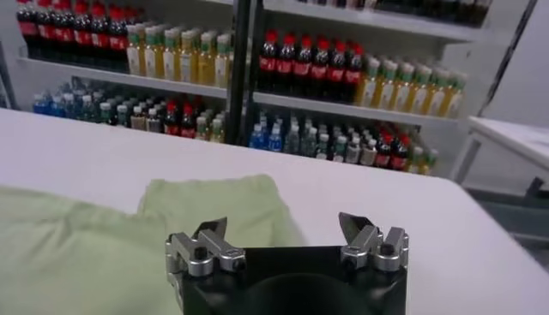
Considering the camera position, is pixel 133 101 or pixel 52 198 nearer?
pixel 52 198

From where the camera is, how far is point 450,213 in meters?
0.413

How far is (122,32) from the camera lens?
112.5 centimetres

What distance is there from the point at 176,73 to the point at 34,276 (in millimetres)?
1069

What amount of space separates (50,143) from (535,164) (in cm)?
108.8

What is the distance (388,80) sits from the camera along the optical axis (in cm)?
114.9

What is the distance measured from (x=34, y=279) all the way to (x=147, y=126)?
1.109 m

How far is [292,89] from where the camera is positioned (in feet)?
3.942

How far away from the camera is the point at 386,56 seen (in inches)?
52.04

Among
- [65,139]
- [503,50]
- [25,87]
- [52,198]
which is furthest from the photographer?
[25,87]

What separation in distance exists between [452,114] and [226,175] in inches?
45.13

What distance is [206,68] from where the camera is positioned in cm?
117.4

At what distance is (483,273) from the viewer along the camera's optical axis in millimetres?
313

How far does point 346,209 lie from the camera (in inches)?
15.29

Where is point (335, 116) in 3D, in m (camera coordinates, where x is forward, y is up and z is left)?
(1.448, 0.216, -0.300)

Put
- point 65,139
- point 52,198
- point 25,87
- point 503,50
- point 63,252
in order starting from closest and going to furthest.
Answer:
point 63,252 < point 52,198 < point 65,139 < point 503,50 < point 25,87

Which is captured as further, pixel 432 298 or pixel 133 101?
pixel 133 101

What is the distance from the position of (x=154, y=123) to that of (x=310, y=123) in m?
0.703

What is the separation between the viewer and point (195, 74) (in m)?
1.184

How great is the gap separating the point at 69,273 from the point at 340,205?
31.1 cm

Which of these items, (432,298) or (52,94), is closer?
(432,298)

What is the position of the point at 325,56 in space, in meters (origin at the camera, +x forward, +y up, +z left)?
(1.141, 0.415, -0.195)

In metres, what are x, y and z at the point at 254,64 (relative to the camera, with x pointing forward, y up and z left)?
(1.136, 0.381, 0.095)
